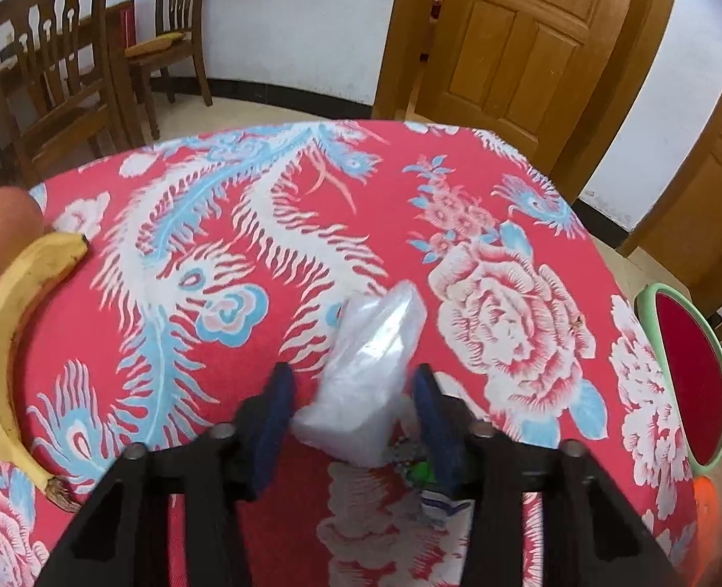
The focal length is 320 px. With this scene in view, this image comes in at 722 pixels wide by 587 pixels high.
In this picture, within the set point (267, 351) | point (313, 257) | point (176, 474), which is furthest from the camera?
point (313, 257)

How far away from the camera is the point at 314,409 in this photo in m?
0.102

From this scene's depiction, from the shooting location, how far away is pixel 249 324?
0.142m

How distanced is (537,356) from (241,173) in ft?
0.741

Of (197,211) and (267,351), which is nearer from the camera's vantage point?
(267,351)

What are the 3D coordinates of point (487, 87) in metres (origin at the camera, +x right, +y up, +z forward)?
(0.604, 0.979, 1.173)

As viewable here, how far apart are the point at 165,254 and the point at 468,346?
0.174 meters

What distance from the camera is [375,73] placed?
1091 millimetres

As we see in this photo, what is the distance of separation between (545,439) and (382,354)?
10.1 centimetres

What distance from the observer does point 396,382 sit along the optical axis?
11.2cm

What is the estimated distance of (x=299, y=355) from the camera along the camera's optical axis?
5.40 inches

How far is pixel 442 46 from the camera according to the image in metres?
1.133

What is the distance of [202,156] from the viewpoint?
21.1 cm

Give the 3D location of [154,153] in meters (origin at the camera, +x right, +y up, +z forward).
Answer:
(-0.177, 0.120, 0.208)

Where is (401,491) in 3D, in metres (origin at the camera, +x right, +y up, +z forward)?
(0.017, -0.081, 0.110)

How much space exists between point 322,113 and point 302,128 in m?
1.303

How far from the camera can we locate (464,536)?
3.90 inches

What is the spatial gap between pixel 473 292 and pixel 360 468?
112 millimetres

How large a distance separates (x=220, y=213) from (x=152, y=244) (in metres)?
0.047

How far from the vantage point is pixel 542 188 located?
0.258 metres

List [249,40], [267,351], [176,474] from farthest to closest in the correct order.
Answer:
[249,40] → [267,351] → [176,474]

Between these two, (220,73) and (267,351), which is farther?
(220,73)

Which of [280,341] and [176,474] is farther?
[280,341]
